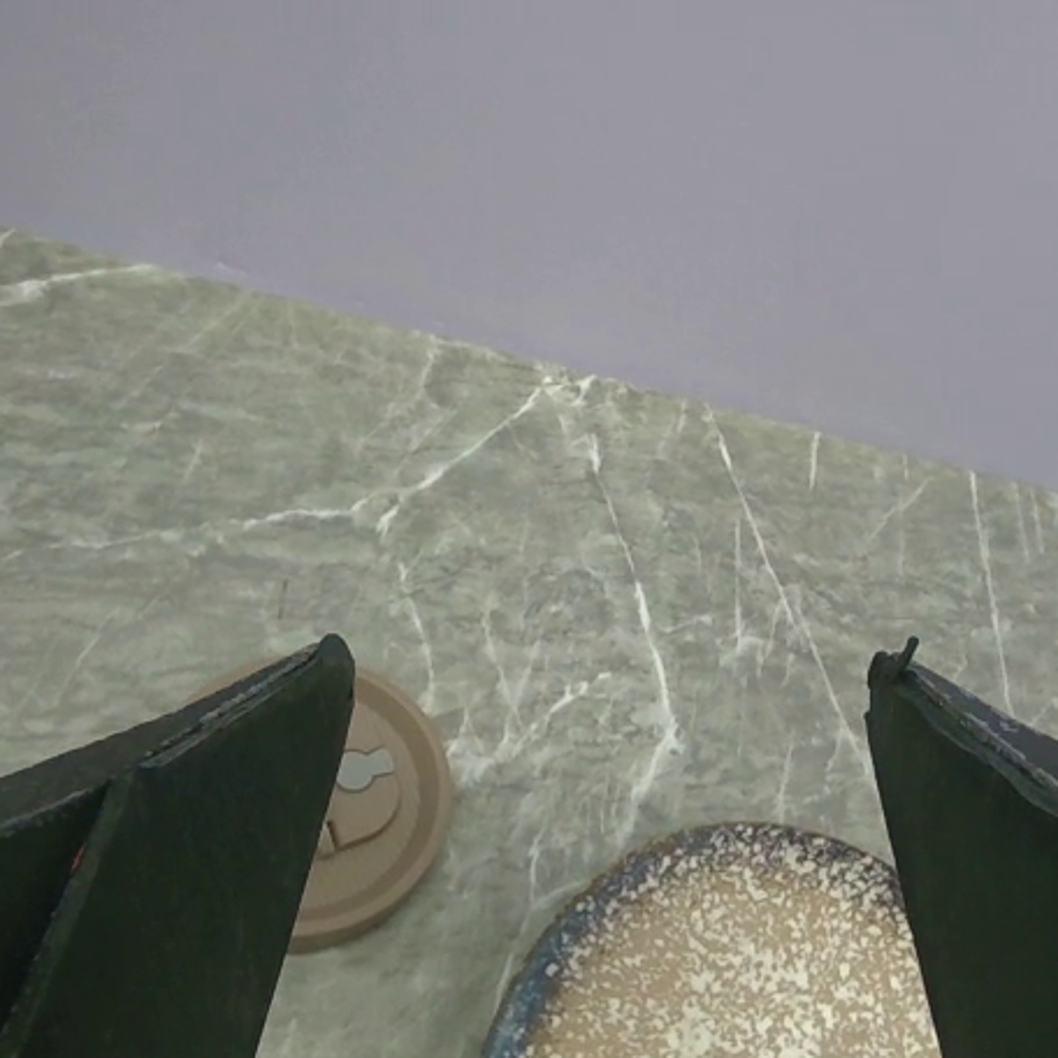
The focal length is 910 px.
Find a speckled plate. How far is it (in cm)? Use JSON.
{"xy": [734, 970], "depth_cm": 39.0}
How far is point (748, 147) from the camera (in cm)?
50.6
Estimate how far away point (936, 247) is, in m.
0.570
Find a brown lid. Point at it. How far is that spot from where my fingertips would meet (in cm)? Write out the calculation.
Where the fingertips would meet: at (605, 668), depth ≈ 14.9 cm
Brown lid: at (395, 787), depth ≈ 36.9 cm
Ahead = object depth - fingertip depth = 36.9 - 14.9 = 22.0 cm
Right of the fingertips ≈ -9.4 cm
Down from the fingertips ≈ 7.5 cm
Straight-line distance = sqrt(ahead^2 + right^2 + down^2) = sqrt(22.0^2 + (-9.4)^2 + 7.5^2) = 25.1 cm
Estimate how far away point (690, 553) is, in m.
0.542
